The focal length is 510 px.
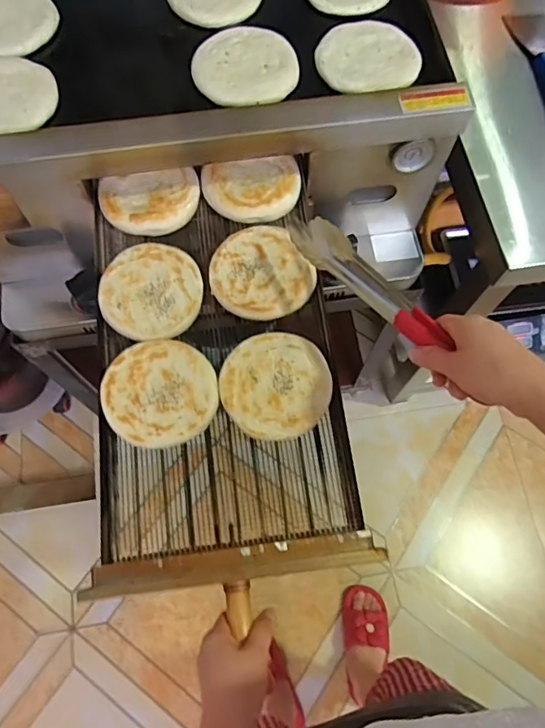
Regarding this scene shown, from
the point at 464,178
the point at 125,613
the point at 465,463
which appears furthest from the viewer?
the point at 465,463

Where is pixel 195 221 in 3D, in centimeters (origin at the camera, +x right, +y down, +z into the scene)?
(-10.1, -18.7, 67.3)

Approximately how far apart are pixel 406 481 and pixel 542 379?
3.317 ft

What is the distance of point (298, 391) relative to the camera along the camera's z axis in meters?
0.58

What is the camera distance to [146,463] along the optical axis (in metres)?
0.58

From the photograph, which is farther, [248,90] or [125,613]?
[125,613]

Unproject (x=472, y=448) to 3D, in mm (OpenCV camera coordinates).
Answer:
(538, 227, 1379)

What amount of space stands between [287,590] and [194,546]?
75.7 centimetres

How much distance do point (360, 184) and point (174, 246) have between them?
273mm

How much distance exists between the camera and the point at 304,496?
58.0cm

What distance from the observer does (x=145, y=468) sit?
580mm

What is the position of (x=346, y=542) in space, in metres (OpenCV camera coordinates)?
(0.073, 0.174, 0.499)

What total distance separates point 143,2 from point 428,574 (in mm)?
1293

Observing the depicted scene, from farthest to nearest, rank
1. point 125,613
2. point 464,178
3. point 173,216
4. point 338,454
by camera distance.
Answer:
point 125,613 > point 464,178 > point 173,216 > point 338,454

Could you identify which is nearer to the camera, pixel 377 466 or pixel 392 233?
pixel 392 233

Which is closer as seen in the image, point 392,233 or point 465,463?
point 392,233

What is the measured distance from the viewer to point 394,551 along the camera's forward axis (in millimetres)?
1278

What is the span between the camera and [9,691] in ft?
3.83

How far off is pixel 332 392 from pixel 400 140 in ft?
1.09

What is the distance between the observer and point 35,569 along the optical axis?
125.0cm

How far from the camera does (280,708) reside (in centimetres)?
108.3

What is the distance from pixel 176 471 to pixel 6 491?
1.06 metres

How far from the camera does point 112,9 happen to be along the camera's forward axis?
0.69 metres
